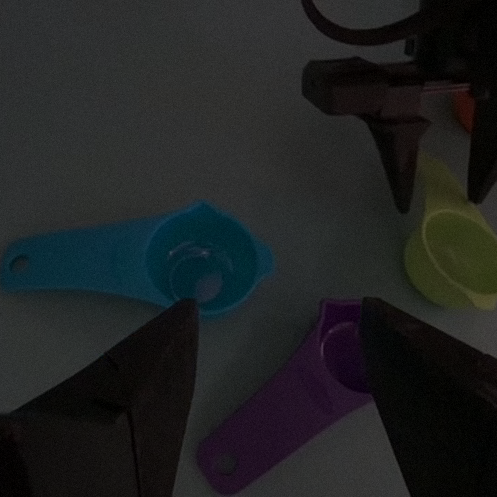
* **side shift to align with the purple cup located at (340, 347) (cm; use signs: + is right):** +4.1
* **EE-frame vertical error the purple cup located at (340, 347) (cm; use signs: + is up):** -8.7
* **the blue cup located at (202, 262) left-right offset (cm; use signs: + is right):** -3.7
